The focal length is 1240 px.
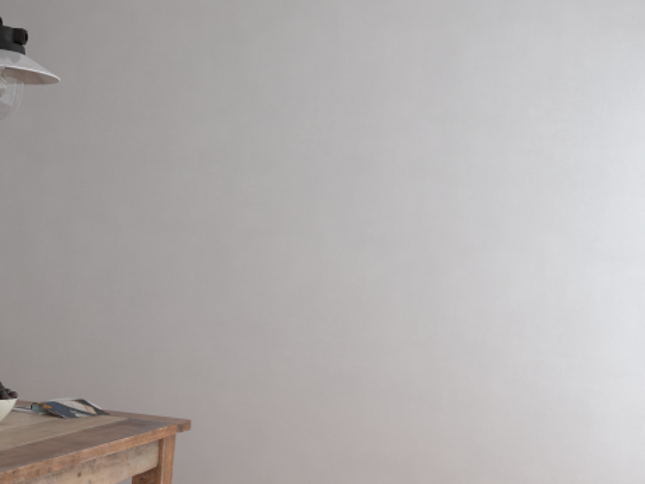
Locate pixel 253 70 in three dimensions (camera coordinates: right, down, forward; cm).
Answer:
(-29, -71, 519)

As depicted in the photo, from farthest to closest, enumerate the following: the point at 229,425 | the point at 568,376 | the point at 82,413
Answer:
the point at 229,425 > the point at 568,376 > the point at 82,413

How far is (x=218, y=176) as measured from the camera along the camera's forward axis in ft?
17.1

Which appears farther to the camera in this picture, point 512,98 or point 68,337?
point 68,337

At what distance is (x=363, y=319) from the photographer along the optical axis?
503cm

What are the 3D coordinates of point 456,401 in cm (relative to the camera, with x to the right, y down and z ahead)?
(53, 63, 492)

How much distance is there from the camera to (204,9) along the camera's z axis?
5.25m

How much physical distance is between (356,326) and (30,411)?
1584 mm

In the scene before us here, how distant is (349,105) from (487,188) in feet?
2.16

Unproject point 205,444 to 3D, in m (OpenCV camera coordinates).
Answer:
(-0.49, 0.84, 5.17)

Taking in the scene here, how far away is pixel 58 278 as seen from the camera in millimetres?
5369

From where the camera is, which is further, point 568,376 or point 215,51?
point 215,51

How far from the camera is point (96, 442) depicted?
3.35 meters

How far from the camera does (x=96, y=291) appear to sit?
5322mm

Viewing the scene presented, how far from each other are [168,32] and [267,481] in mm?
1929

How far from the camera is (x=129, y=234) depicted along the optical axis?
5.29 m

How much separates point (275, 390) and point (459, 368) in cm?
76

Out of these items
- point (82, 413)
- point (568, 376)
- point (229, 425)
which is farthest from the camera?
point (229, 425)

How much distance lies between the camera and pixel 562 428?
4811 mm

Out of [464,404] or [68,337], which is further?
[68,337]

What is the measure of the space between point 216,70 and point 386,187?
88 centimetres

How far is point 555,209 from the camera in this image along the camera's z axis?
4852 millimetres

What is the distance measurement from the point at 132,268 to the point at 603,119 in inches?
80.2
